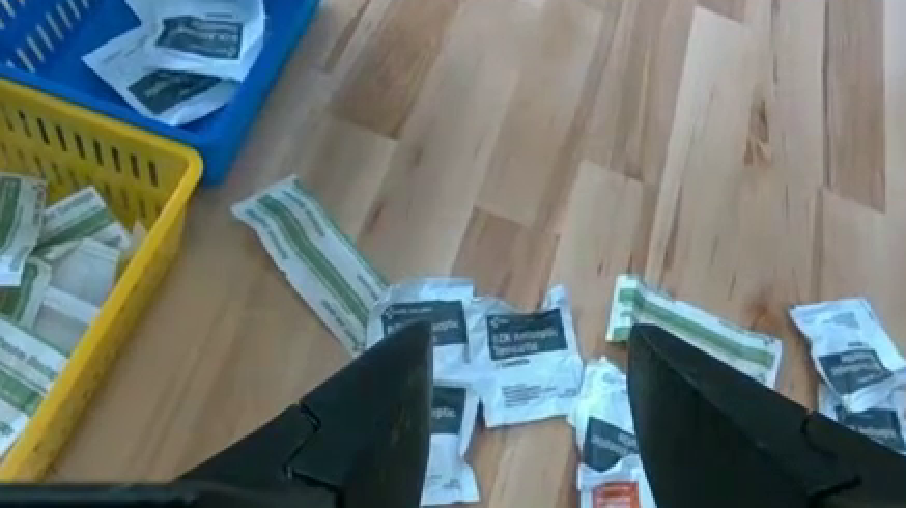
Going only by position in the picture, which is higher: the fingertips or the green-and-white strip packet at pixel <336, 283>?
The green-and-white strip packet at pixel <336, 283>
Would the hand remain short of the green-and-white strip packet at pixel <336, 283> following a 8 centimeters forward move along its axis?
Yes
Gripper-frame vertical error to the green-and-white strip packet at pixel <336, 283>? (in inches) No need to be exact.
Down by 2 inches
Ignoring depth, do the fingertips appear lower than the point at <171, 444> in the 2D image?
No
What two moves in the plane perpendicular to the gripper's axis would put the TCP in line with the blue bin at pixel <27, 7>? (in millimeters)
Left by 194 millimeters; up by 55 millimeters
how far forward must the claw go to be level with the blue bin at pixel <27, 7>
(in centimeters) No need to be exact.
19 centimeters
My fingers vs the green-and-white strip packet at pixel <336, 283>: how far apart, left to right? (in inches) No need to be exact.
Left by 3 inches
